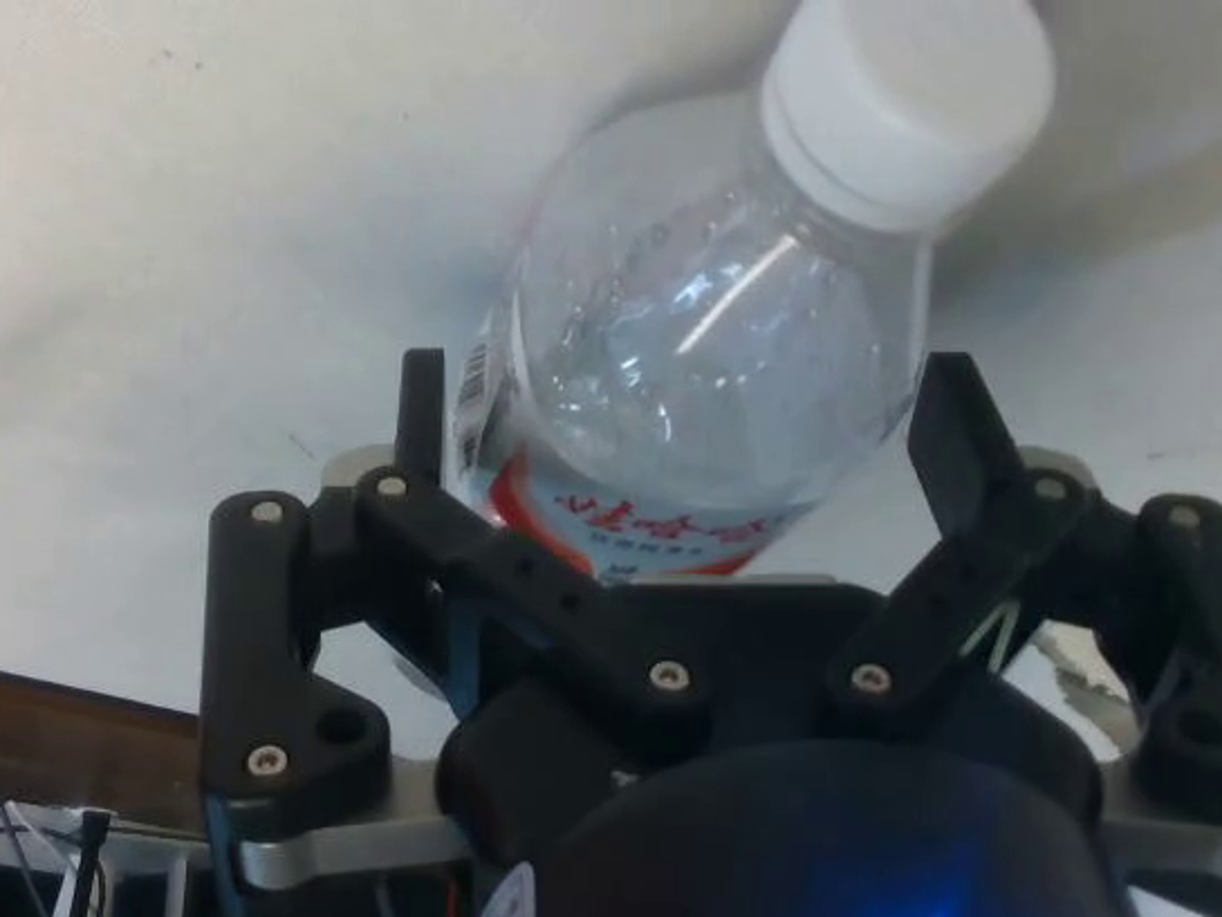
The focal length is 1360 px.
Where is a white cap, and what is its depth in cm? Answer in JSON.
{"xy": [904, 106], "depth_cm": 15.3}
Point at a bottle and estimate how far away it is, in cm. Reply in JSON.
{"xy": [700, 346], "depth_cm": 19.4}
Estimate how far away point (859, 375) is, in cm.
19.6
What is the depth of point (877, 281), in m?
0.18
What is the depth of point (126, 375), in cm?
32.0
